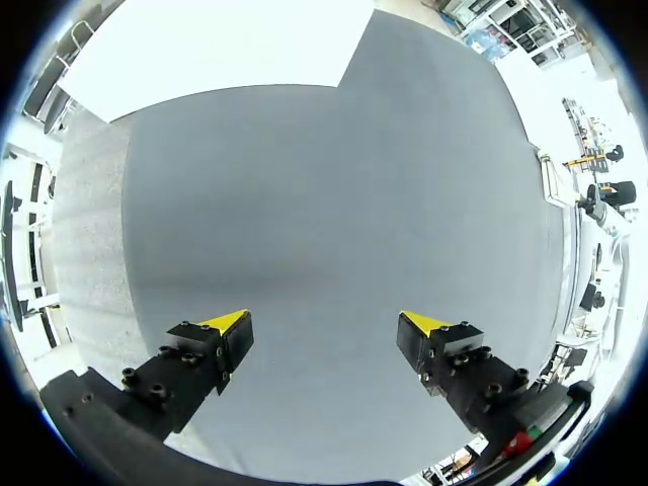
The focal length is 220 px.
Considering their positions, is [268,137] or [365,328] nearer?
[268,137]

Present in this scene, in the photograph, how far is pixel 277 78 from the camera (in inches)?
8.16

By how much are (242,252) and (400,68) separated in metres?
0.39

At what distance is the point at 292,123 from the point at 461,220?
28.0 centimetres

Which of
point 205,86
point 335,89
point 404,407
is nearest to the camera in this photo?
point 205,86

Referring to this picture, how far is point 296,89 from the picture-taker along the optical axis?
23.2 cm

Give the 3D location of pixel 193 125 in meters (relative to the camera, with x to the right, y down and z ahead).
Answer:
(-0.166, -0.149, 0.208)

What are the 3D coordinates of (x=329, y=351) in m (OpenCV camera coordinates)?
(0.007, 0.138, 0.244)

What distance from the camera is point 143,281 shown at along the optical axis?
198 millimetres

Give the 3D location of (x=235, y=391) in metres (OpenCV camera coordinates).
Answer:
(-0.119, 0.203, 0.220)

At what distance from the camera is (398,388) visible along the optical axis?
26.5cm

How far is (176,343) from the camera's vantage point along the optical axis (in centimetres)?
6.3

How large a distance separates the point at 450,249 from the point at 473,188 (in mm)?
121

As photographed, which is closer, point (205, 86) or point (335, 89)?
point (205, 86)

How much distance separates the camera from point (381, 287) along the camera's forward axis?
25.5 centimetres

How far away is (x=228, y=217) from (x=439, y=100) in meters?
0.39

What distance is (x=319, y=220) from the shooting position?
0.24 m

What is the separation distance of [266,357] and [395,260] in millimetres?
201

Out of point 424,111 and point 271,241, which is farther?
point 424,111

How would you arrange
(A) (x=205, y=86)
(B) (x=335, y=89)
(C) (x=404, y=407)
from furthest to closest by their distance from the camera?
(C) (x=404, y=407) → (B) (x=335, y=89) → (A) (x=205, y=86)

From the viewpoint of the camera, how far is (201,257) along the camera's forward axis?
0.705 feet

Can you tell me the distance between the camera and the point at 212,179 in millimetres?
216

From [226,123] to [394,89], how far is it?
25.3 centimetres
